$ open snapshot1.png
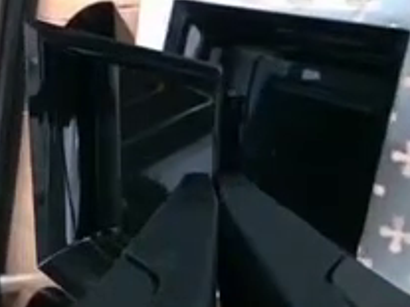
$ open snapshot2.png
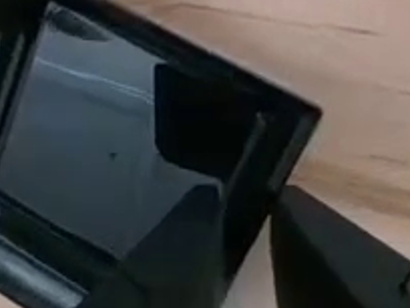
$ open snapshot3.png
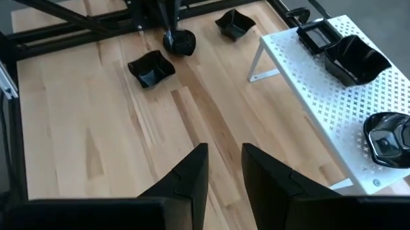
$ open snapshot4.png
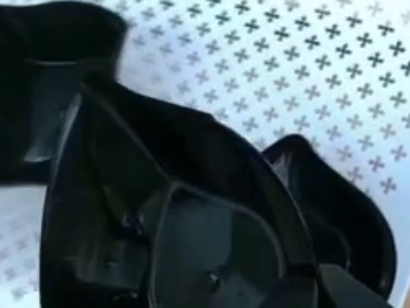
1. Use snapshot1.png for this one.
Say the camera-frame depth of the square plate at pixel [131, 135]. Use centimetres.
13.4 cm
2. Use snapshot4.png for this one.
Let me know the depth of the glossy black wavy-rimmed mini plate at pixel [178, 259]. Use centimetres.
13.5 cm
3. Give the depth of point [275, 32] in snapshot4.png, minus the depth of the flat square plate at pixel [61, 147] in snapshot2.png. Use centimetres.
14.5 cm
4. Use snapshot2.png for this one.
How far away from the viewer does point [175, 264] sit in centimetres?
7.7 cm
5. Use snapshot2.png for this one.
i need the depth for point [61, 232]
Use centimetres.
13.0 cm
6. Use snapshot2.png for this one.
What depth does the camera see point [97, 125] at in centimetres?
12.1 cm
